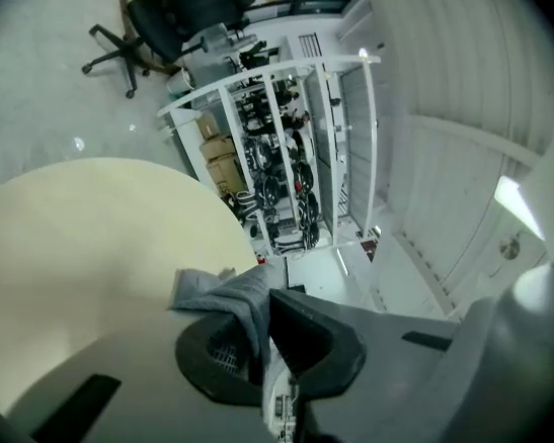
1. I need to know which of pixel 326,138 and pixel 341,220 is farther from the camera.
pixel 341,220
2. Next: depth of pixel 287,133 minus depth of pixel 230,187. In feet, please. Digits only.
-0.7
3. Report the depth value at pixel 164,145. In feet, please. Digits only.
3.3
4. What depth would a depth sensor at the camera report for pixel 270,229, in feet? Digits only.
5.9
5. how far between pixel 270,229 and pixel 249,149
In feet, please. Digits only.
3.1
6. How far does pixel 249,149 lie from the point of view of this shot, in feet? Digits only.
4.2
